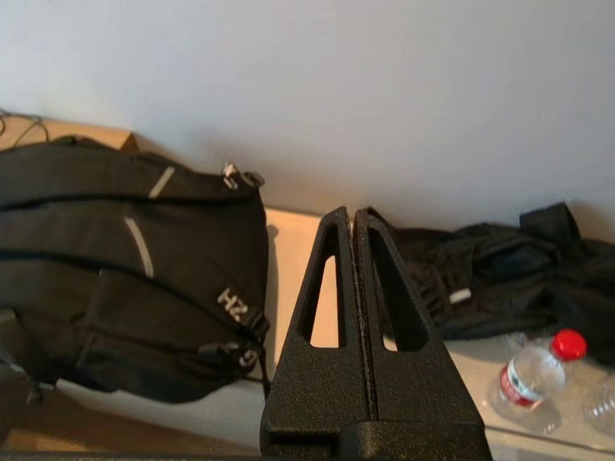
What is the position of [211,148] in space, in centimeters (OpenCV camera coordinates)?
(-17.1, -14.6, 74.7)

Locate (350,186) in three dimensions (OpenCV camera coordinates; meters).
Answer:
(0.077, -0.078, 0.741)

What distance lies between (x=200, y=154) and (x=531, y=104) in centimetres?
54.0

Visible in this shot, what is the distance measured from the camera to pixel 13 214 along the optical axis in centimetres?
49.6

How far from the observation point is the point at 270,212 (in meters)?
0.827

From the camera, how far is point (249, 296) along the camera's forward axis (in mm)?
543

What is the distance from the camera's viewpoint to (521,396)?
525 millimetres

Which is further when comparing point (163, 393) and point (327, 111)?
point (327, 111)

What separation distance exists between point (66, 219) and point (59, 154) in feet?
0.416

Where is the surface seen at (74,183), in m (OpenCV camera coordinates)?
(-0.293, -0.059, 0.529)

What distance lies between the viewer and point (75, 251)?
0.466 meters

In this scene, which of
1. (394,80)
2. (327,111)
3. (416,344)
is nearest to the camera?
(416,344)

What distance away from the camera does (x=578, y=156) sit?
0.593 metres

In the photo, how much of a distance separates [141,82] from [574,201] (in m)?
0.718

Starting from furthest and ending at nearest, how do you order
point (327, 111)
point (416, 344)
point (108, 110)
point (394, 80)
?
point (108, 110) → point (327, 111) → point (394, 80) → point (416, 344)

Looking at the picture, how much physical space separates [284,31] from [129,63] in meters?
0.259

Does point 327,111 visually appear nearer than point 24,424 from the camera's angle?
Yes

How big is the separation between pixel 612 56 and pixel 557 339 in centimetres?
34.0

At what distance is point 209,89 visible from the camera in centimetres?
64.9

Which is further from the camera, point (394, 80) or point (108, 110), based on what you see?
point (108, 110)

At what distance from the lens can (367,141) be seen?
65.7cm

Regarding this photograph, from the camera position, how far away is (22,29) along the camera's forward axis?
0.638 meters

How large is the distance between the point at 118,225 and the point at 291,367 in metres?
0.473
